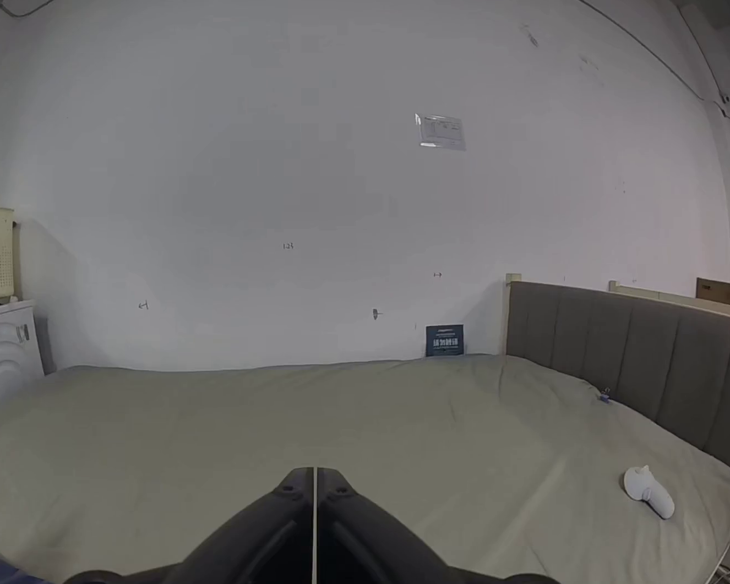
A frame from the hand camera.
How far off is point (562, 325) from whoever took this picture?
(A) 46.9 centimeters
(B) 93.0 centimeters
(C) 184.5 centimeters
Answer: B
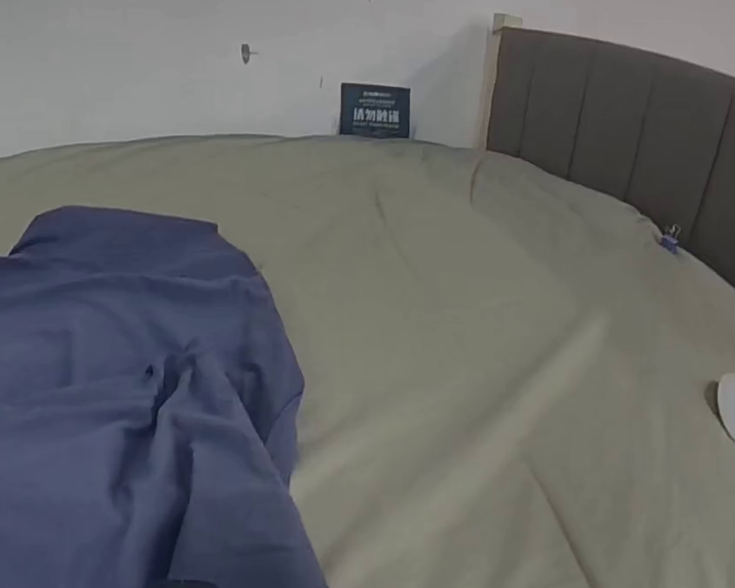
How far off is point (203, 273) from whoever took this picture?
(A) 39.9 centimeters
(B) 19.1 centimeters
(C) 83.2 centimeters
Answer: A
